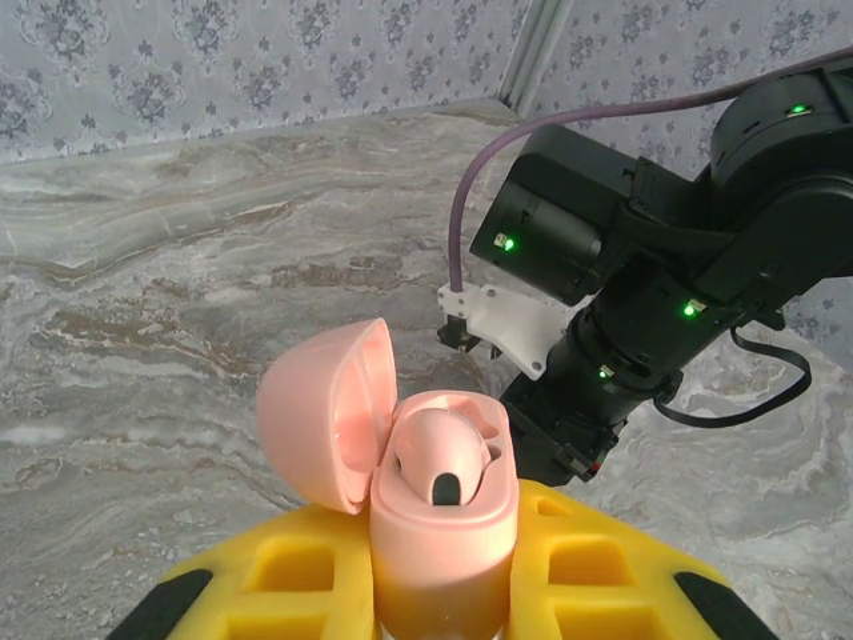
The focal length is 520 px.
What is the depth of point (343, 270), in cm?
46.5
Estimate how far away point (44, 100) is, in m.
0.44
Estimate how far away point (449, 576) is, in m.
0.07
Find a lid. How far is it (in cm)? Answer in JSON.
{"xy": [327, 396], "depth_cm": 6.9}
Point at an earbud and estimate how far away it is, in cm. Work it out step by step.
Pixel: (443, 452)
Edges: (441, 410), (441, 504)
Size in pixels = 504 - 410 = 94 px
True size: about 1.3 cm
Depth = focal length * true size / size in pixels = 520 * 1.3 / 94 = 7.2 cm
